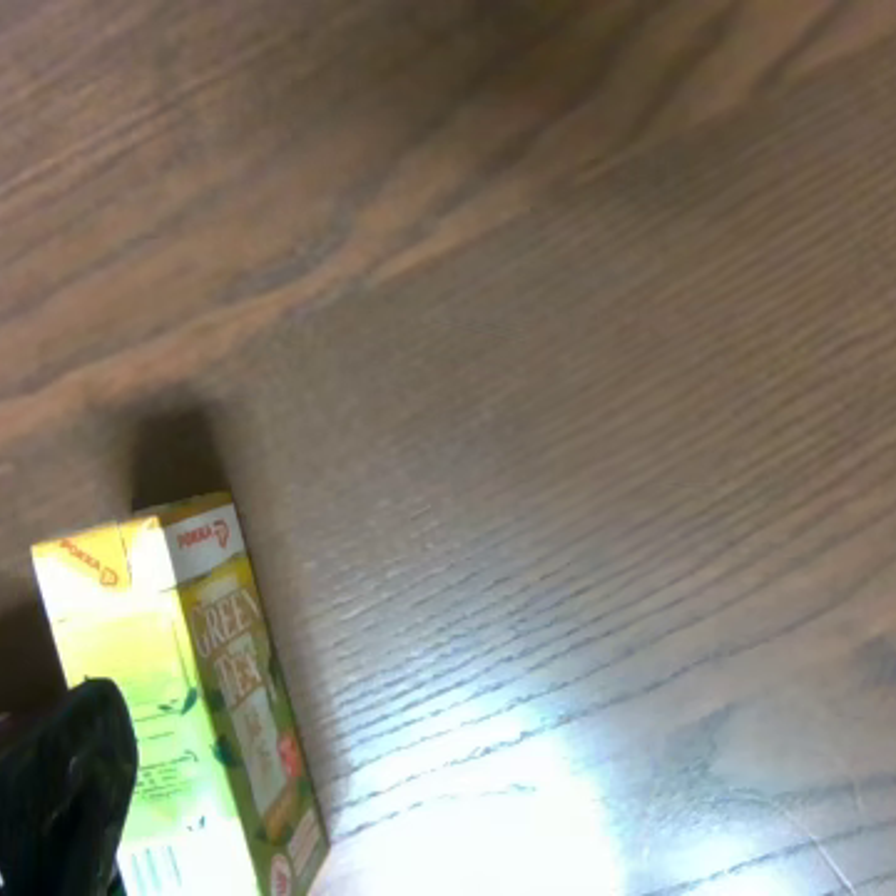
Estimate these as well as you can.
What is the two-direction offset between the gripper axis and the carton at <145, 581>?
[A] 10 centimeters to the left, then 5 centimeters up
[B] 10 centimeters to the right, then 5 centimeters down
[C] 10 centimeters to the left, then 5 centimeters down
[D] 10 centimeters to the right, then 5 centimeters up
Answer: C
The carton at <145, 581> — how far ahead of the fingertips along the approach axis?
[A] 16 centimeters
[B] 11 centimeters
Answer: B
